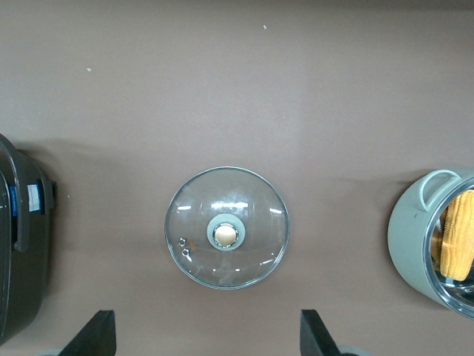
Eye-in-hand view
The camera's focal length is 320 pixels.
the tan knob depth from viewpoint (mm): 557
